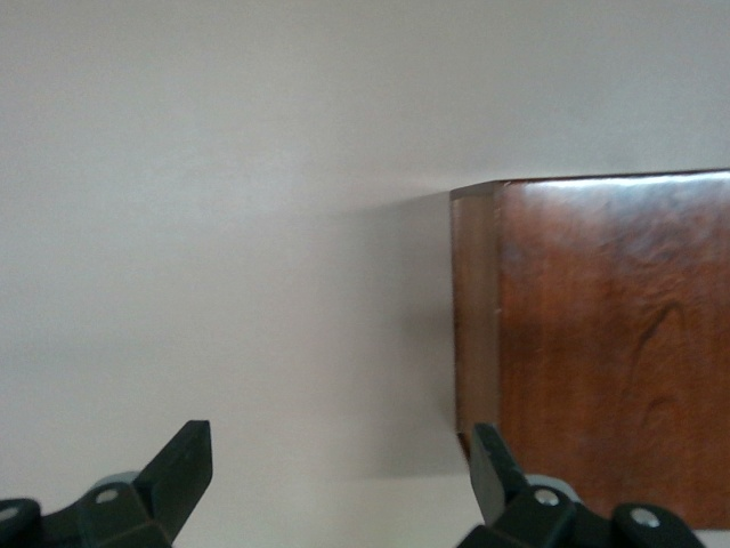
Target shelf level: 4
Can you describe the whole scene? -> A pale, plain surface fills most of the view, with a soft shadow falling across it. On the right is a shiny, reddish-brown wooden block or cabinet that runs out of the frame. Two black gripper fingers reach up from the bottom edge.
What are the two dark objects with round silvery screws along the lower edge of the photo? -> Gripper fingers
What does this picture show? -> A glossy reddish-brown wooden box-like object stands against a plain pale background, with two black gripper fingers in the foreground.
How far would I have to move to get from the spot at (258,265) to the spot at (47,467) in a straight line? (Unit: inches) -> About 17.0 inches.
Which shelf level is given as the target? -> The target shelf level is 4.
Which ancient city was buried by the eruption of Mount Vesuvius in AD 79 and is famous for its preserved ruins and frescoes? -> Pompeii
